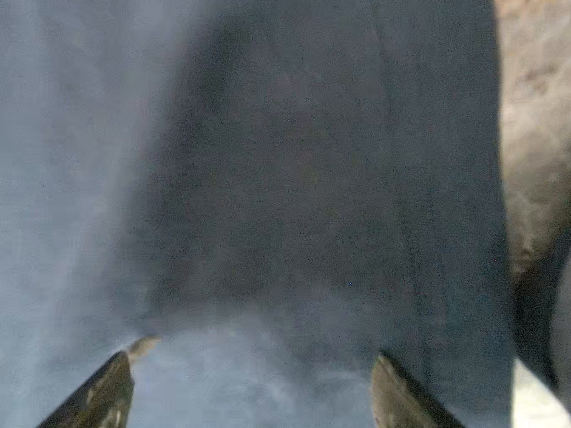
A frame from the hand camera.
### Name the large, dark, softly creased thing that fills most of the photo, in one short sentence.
It is a piece of dark blue-grey fabric.

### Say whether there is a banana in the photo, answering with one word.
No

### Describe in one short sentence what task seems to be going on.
The gripper seems to be handling or about to grasp a piece of fabric.

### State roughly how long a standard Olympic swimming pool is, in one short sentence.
A standard Olympic swimming pool is 50 metres long.

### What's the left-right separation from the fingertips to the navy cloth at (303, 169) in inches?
Right by 0.6 inches

